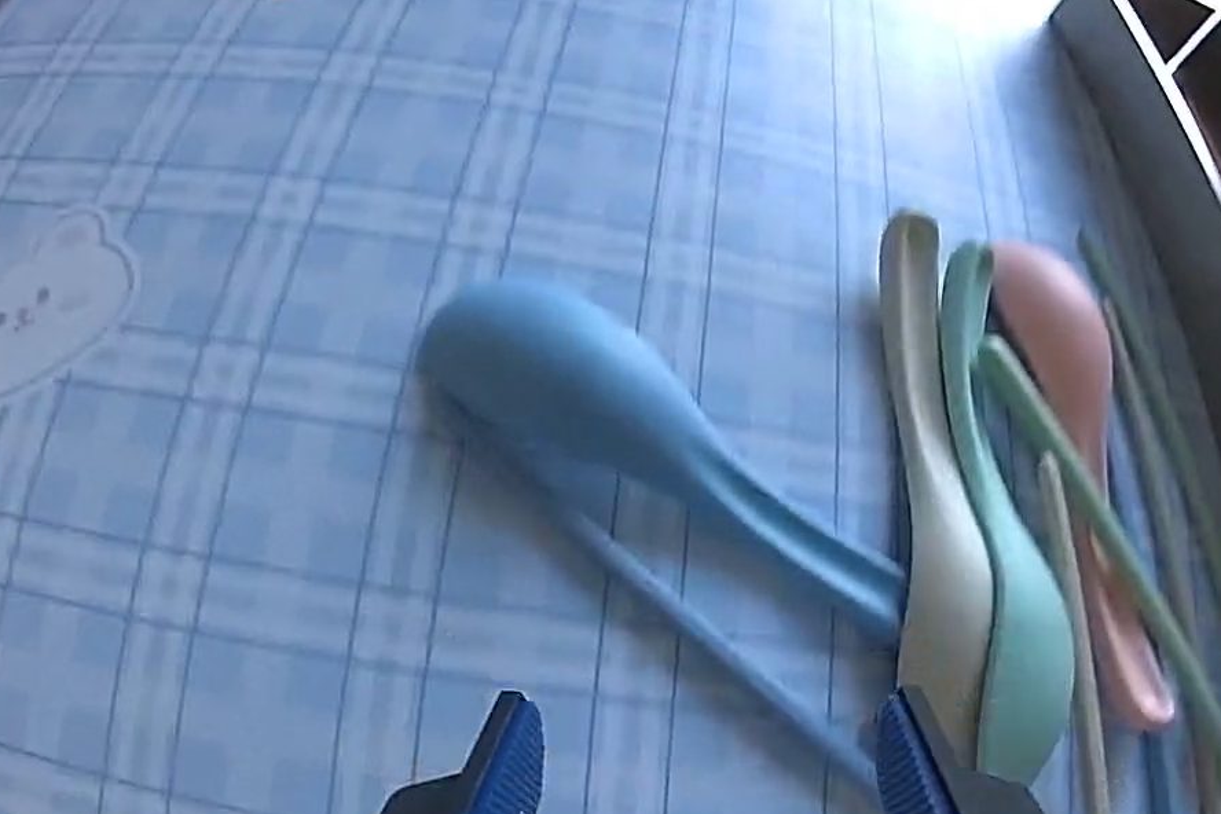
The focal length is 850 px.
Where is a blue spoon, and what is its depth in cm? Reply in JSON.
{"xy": [532, 358], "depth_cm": 17.0}
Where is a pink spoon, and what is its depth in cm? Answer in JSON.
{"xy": [1052, 315], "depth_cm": 21.7}
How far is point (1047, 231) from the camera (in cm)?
25.1
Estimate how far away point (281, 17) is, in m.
0.20
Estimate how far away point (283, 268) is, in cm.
17.8
